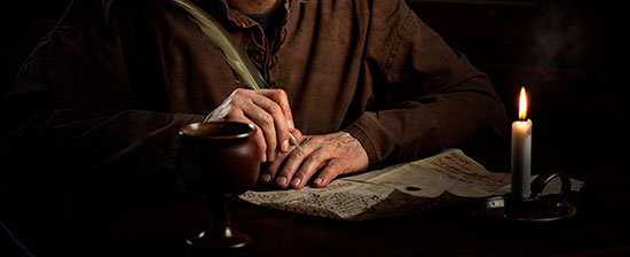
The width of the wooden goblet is 0.1 m.
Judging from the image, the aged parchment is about 0.5 m long.
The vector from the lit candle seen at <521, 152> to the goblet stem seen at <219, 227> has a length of 0.4 m.
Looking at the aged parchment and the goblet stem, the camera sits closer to the goblet stem.
